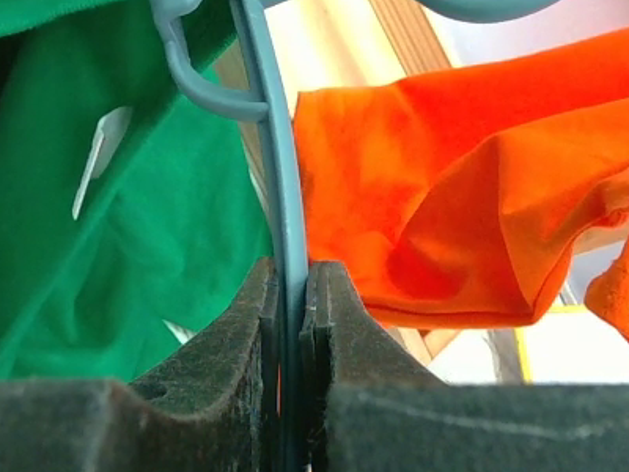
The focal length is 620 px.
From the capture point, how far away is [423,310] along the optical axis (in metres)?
0.289

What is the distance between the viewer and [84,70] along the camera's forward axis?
198 mm

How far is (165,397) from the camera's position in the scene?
2.82 inches

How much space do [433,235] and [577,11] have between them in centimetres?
38.8

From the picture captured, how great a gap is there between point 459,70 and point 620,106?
0.737ft

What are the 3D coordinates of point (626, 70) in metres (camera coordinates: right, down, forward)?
(0.190, -0.101, 0.364)

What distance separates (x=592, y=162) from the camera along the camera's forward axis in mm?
251

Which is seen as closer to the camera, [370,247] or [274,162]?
[274,162]

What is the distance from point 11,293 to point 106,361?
0.071 m

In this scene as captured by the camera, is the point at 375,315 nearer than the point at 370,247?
Yes

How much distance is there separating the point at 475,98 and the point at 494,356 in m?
0.217

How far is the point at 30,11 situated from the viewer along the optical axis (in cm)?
15.7

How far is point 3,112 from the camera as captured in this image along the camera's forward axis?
209 mm

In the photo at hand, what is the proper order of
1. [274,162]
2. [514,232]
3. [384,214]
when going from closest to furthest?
[274,162] < [514,232] < [384,214]

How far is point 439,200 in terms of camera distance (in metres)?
0.312

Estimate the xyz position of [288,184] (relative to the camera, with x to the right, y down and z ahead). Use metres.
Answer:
(-0.005, -0.011, 0.130)

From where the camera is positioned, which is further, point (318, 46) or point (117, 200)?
point (318, 46)

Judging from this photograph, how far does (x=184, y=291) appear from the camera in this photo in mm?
339

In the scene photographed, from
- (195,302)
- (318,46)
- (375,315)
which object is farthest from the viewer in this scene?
(318,46)

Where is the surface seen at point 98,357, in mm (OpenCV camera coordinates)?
(-92, 52, 270)

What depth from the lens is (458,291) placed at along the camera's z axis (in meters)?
0.282

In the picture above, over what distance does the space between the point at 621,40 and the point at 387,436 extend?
0.412m

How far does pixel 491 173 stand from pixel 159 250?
179 millimetres
